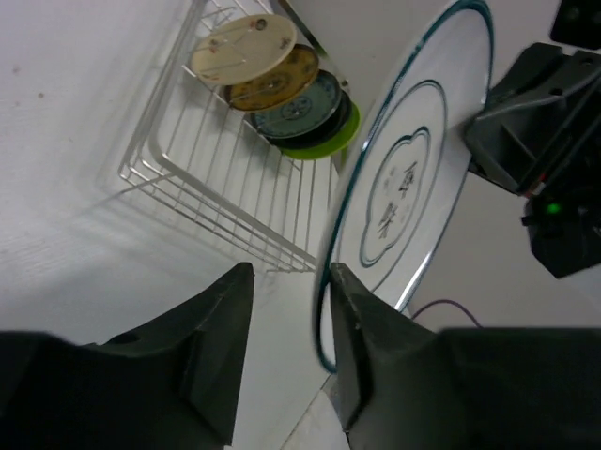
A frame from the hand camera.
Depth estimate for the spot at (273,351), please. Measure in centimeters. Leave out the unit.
50.6
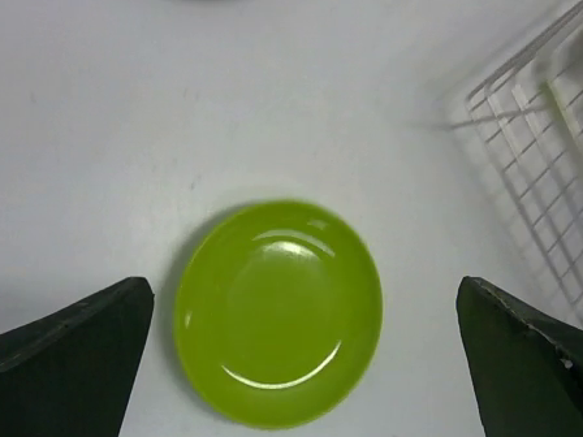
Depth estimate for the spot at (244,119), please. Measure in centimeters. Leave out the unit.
34.4
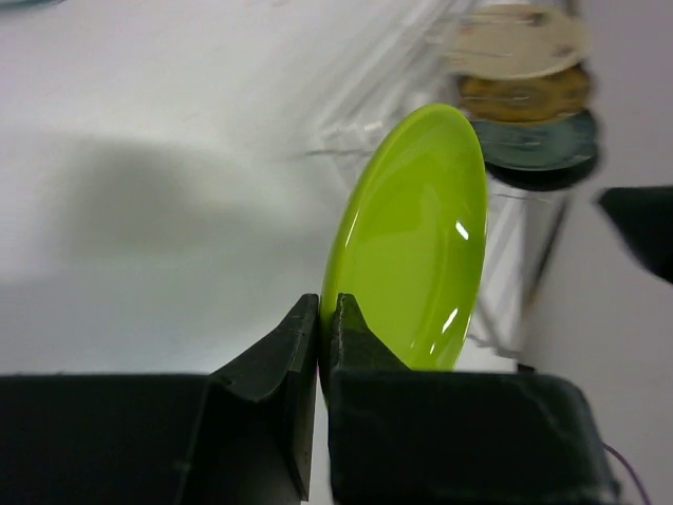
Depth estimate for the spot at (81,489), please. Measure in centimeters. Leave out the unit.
2.9
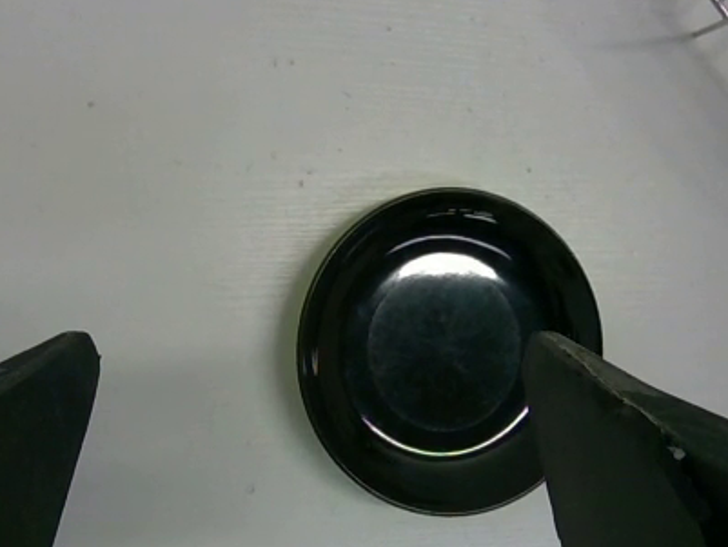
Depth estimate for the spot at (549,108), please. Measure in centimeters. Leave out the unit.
36.1
